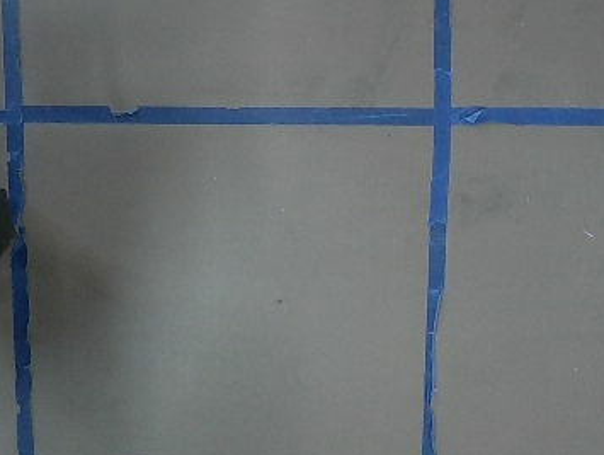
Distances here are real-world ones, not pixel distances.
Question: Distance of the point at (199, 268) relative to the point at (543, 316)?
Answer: approximately 20.5 cm

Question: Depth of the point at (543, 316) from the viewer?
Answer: approximately 46.8 cm

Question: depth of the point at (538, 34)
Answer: approximately 43.8 cm

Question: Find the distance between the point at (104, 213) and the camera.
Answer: approximately 46.2 cm

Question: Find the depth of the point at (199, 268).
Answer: approximately 46.7 cm

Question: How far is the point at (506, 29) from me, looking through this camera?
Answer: approximately 43.8 cm

